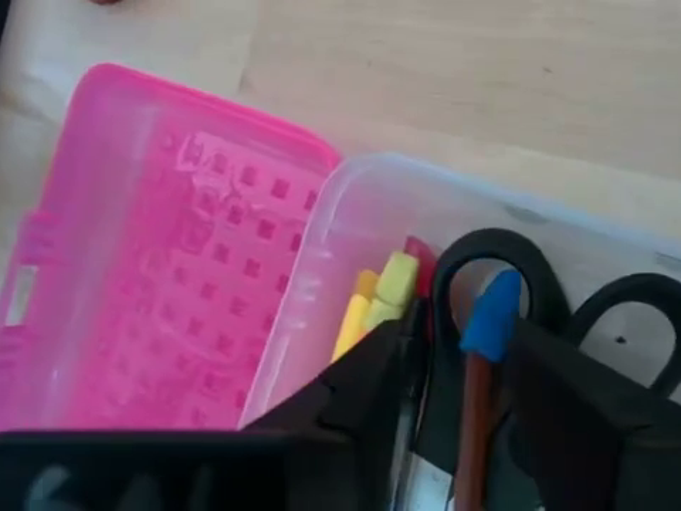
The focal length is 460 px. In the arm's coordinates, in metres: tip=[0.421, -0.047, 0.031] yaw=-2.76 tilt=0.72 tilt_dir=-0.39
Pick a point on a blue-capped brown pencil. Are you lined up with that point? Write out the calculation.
Blue-capped brown pencil: at (488, 320)
Going straight down, the gripper lands at: (467, 333)
Error right in the image ~ 0.005 m
Error up in the image ~ 0.004 m
Image right, in the arm's axes = (cos(yaw), sin(yaw)) = (cos(-2.76), sin(-2.76)) = (-0.928, -0.372)
Image up, in the arm's axes = (-sin(yaw), cos(yaw)) = (0.372, -0.928)
Move = error right * image right + error up * image up = 0.005 * (-0.928, -0.372) + 0.004 * (0.372, -0.928) = (-0.003, -0.006) m
Goal = tip + move = (0.421, -0.047) + (-0.003, -0.006) = (0.418, -0.053) m
Length of the move = sqrt((-0.003)**2 + (-0.006)**2) = 0.007 m
Lined up (within 0.02 m)? 0.007 < 0.02, so yes
